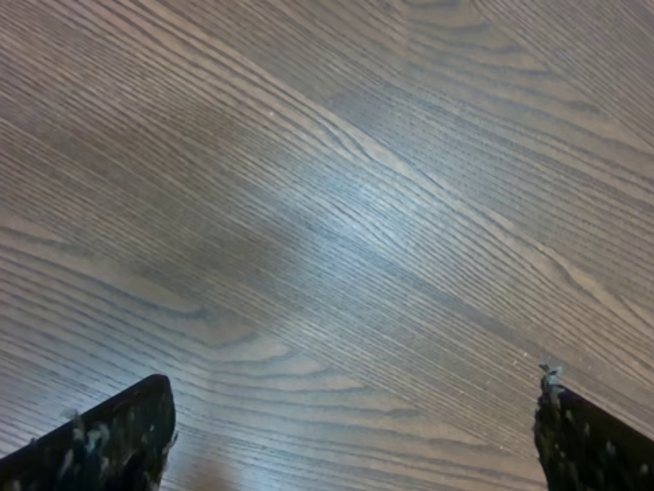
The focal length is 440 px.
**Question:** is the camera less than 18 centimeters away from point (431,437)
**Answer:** no

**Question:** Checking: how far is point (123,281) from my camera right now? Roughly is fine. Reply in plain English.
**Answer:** In camera coordinates, point (123,281) has a depth of 30 centimeters.

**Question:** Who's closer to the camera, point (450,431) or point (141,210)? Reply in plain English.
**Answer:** In this photo, of point (450,431) and point (141,210), the one closer to the camera is point (141,210).

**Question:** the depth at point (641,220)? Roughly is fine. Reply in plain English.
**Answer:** The distance between the lens and point (641,220) is 36 centimeters.

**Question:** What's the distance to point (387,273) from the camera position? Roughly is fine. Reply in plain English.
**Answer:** Point (387,273) lies at roughly 33 centimeters from the camera.

